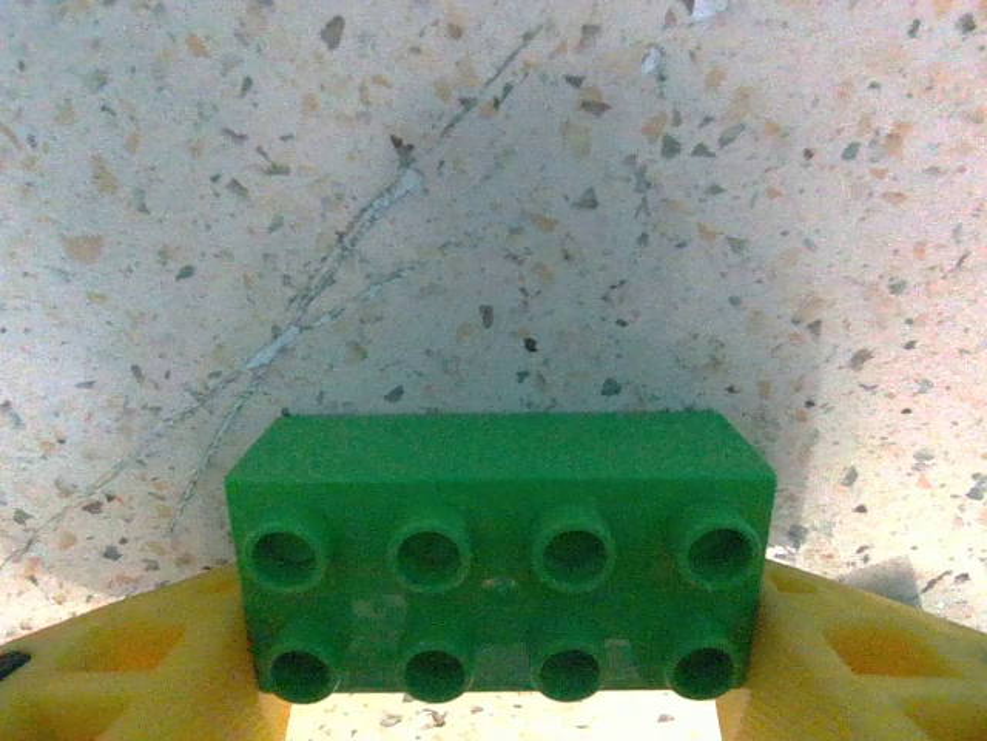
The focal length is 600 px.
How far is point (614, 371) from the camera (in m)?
0.083
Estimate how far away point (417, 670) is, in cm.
7.5
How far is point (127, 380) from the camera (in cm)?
8.4
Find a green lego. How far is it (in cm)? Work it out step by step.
Location: (566, 556)
Opposite edges: (240, 560), (763, 554)
Size in the image = sqrt((763 - 240)^2 + (560 - 554)^2) = 523 px
Real size ≈ 6.0 cm
Depth = focal length * real size / size in the image = 600 * 6.0 / 523 = 6.9 cm
